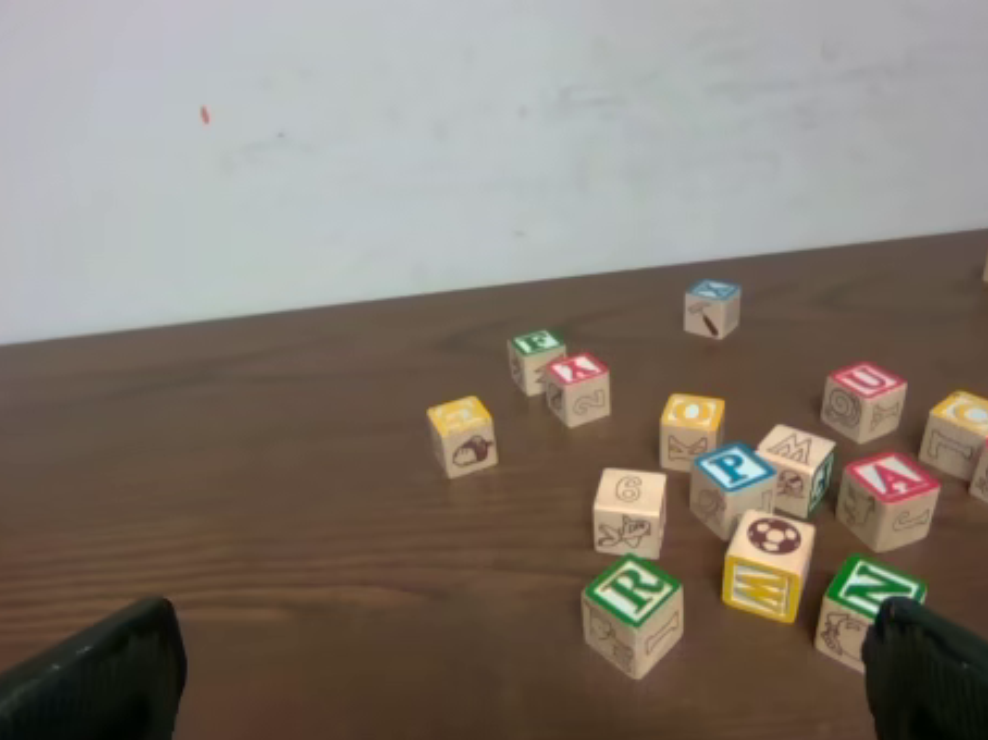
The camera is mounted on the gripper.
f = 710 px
### Suppose someone mistakenly exchanged the positions of the yellow-faced cube seen at (x=460, y=421) and the block seen at (x=634, y=597). Would the block seen at (x=634, y=597) end up on the right or left of the yellow-faced cube seen at (x=460, y=421) from this camera's view?
Left.

### To swap the places of the block seen at (x=634, y=597) and the yellow-faced cube seen at (x=460, y=421), which way in the image must the yellow-faced cube seen at (x=460, y=421) move, left or right?
Right.

